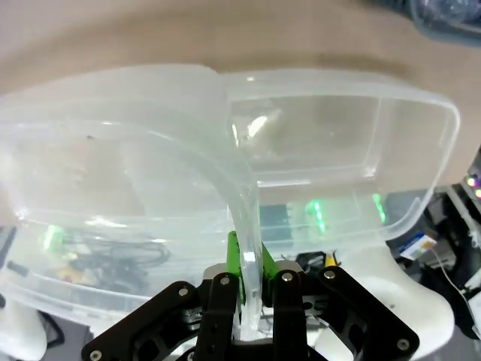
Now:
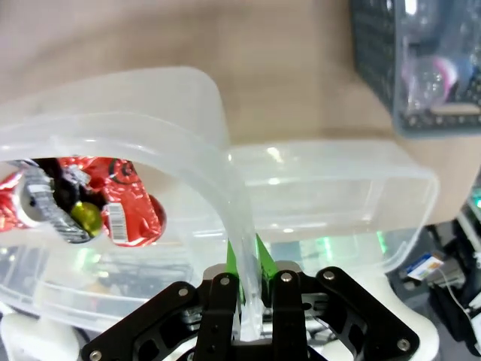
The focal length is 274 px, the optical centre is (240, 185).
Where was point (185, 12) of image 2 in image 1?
out of view
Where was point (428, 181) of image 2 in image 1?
[448, 113]
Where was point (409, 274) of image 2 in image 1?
[402, 254]
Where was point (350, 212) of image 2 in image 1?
[350, 166]
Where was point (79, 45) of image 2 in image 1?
out of view
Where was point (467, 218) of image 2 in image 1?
[460, 197]
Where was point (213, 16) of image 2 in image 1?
out of view
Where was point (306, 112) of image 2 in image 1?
[294, 32]
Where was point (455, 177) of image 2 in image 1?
[464, 129]
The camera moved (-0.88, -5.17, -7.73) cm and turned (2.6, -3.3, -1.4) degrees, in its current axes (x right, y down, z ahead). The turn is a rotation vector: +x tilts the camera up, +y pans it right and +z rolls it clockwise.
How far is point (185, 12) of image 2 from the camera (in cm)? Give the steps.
Same point in image 1: out of view, so can't triangulate
Depth ≈ 24.8 cm
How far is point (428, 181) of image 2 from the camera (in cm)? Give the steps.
Same point in image 1: (448, 113)
Lens distortion: too large to triangulate
Depth ≈ 27.6 cm
